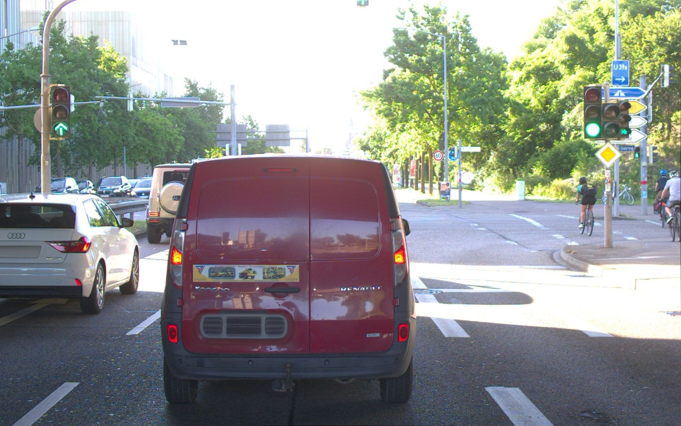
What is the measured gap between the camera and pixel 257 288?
7.85 metres

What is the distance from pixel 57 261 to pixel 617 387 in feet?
22.3

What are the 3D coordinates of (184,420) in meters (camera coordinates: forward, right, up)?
(8.05, -1.02, -1.39)

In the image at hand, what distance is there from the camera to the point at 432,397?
9.09 meters

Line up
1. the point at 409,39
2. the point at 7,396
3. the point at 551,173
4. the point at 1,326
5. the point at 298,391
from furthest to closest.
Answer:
the point at 551,173 > the point at 409,39 > the point at 1,326 > the point at 7,396 > the point at 298,391

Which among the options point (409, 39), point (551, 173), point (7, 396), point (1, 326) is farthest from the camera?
point (551, 173)

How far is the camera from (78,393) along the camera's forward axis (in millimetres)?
9007

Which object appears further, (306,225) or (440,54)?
(440,54)

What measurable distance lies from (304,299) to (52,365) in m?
3.56

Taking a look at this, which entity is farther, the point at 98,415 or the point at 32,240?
the point at 32,240

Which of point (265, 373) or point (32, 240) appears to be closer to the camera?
point (265, 373)

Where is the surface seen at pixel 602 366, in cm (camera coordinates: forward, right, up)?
(1054, 229, -136)

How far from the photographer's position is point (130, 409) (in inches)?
334

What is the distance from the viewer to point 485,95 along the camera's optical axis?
70.7 metres

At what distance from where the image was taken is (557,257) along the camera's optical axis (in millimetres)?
25139

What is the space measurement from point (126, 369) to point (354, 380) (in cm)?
298

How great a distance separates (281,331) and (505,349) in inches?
168

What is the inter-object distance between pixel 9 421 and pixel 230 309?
1.65m

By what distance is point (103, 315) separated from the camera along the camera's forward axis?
14.0 meters

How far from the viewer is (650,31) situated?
2755 inches

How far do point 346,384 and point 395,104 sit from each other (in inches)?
2797

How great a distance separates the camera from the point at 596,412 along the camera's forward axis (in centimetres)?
839

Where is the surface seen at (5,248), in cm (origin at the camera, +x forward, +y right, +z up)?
(1359, -372, -44)
